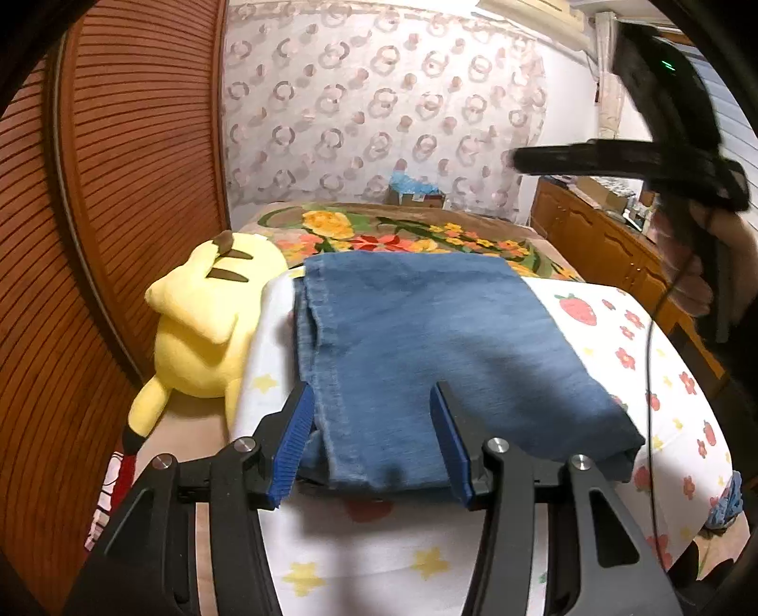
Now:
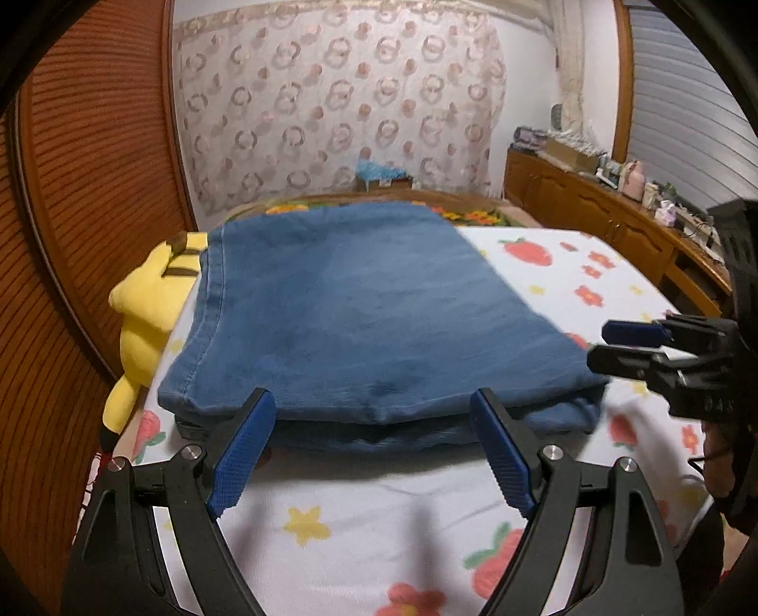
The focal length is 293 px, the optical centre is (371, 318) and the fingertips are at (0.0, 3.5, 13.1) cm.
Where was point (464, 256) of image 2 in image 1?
[542, 320]
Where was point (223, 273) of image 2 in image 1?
[330, 315]
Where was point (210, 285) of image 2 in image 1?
[322, 331]
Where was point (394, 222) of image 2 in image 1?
[484, 277]
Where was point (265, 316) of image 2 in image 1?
[381, 369]
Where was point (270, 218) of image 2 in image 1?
[370, 257]
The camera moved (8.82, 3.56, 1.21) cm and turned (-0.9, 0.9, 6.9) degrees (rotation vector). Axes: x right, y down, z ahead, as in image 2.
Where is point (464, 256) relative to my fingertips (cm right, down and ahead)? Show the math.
In image 1: (542, 320)
Lens distortion: too large to triangulate
Depth ~ 26.6 cm
Right of the camera ~ 8.9 cm
Down from the camera ~ -6.0 cm
Offset = (right, down, depth) - fingertips = (8.9, -6.0, 26.6) - (0.0, 3.5, 13.1) = (8.9, -9.5, 13.5) cm
Would closing now pinch that exact spot? no
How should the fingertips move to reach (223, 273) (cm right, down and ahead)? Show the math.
In image 1: (330, 315)
Lens distortion: too large to triangulate
Depth ~ 22.6 cm
Right of the camera ~ -12.6 cm
Down from the camera ~ -3.8 cm
Offset = (right, down, depth) - fingertips = (-12.6, -3.8, 22.6) - (0.0, 3.5, 13.1) = (-12.6, -7.3, 9.5) cm
Would closing now pinch that exact spot? no
